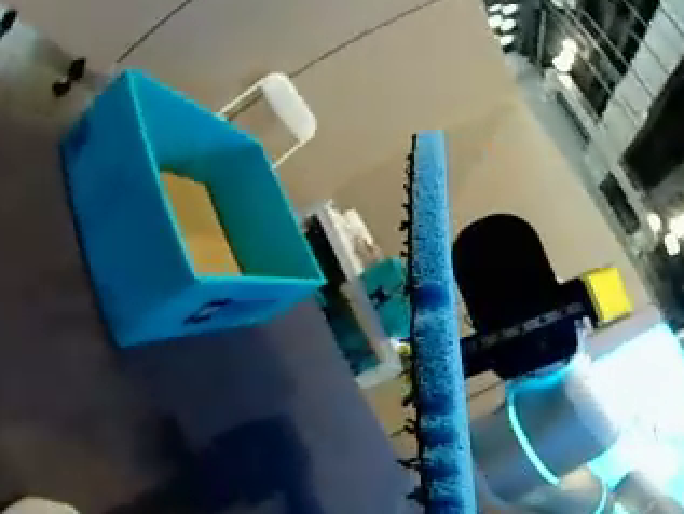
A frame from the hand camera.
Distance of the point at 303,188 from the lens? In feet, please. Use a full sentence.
Relative to the camera, the point at 303,188 sits at a depth of 9.5 feet.
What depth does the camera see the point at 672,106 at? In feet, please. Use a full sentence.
The image puts the point at 672,106 at a depth of 13.7 feet.
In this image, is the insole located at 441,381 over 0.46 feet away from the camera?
no
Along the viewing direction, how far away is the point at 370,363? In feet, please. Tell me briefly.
The depth at the point at 370,363 is 6.0 feet.
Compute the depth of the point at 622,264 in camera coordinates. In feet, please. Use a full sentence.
The z-distance from the camera to the point at 622,264 is 6.8 feet.
